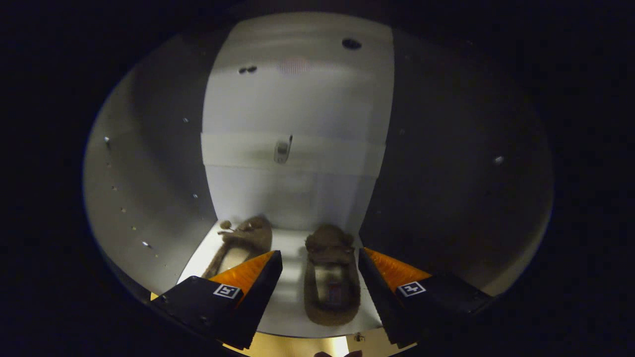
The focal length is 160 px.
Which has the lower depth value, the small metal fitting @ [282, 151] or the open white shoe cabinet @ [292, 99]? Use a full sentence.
Measured from the camera, the closer of the small metal fitting @ [282, 151] and the open white shoe cabinet @ [292, 99] is the open white shoe cabinet.
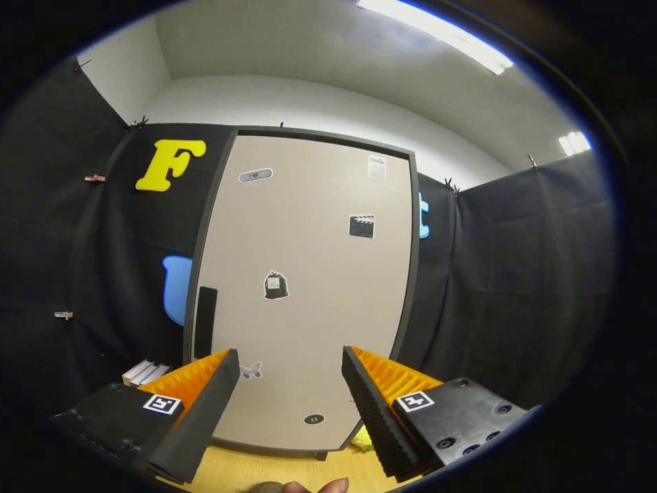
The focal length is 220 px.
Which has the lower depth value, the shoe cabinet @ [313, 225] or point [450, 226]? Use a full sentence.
Measured from the camera, the closer of the shoe cabinet @ [313, 225] and point [450, 226] is the shoe cabinet @ [313, 225].
